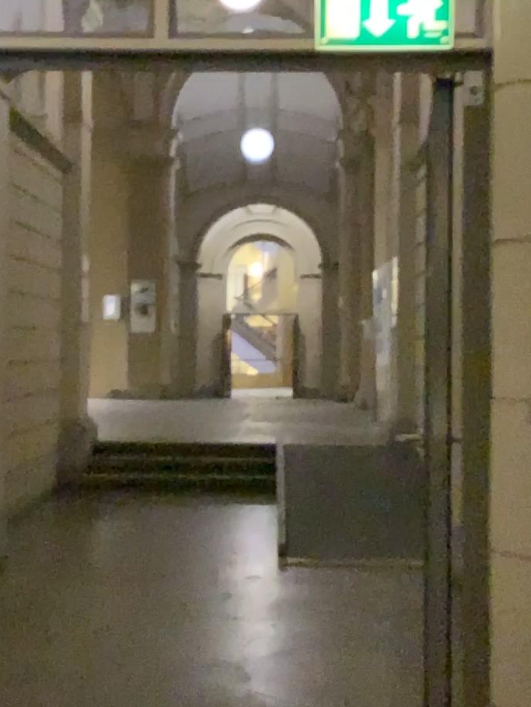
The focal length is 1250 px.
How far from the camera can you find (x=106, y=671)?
485 centimetres

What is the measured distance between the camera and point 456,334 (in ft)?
11.3

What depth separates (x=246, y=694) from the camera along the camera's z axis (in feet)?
15.1

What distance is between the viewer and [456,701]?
11.6ft

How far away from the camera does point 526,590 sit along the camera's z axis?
126 inches

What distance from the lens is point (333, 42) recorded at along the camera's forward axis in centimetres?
331

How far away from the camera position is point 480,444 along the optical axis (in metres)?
3.49
